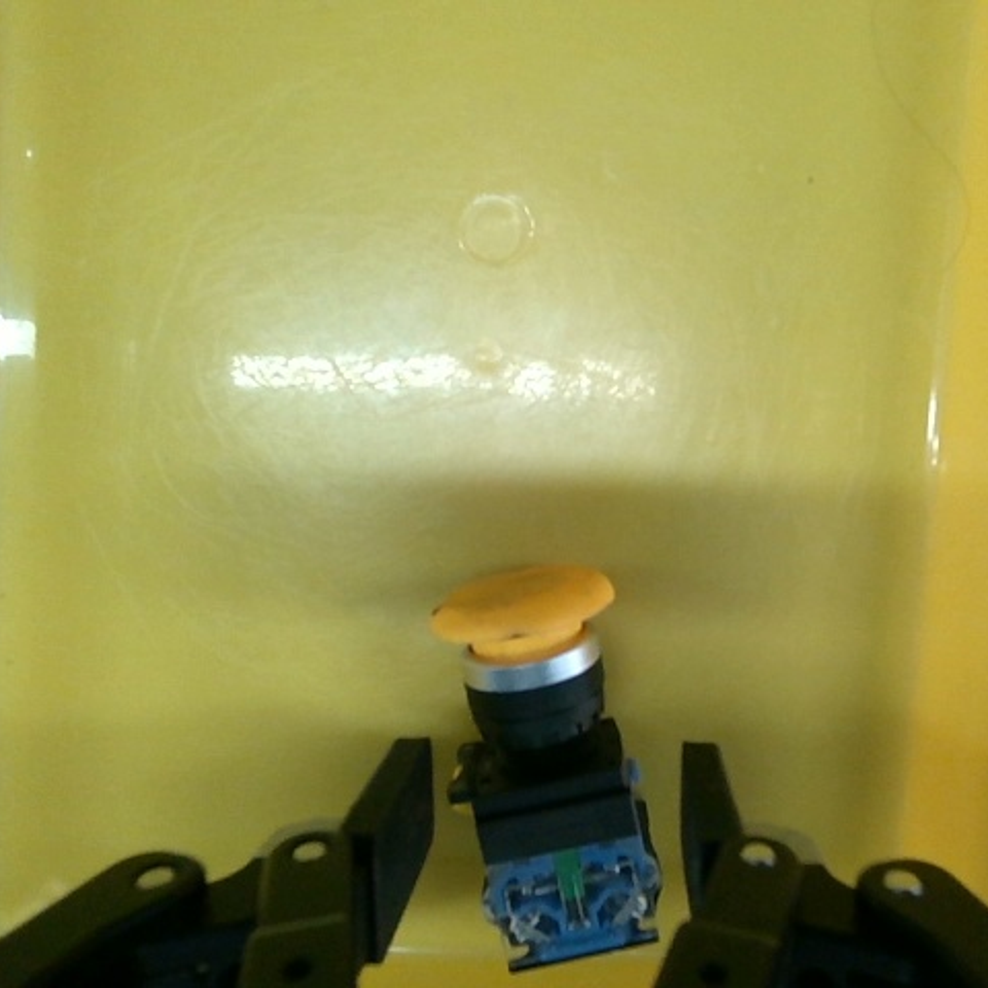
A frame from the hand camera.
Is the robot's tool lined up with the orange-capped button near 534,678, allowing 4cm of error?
Yes.
